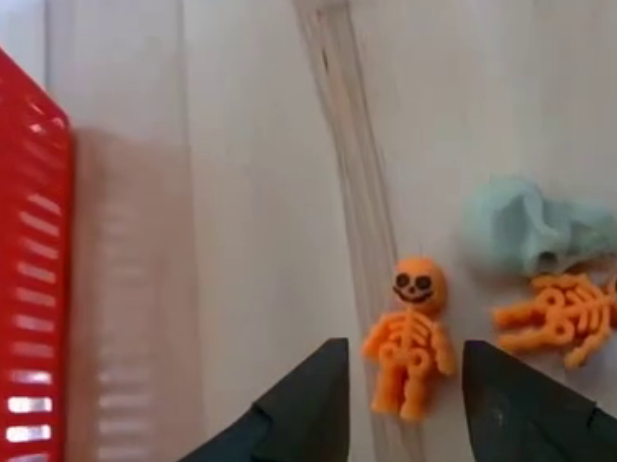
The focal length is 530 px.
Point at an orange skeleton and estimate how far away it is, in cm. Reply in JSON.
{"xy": [408, 341], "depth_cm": 11.3}
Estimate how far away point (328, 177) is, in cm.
13.9
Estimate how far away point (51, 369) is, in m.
0.143
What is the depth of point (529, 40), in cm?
13.0
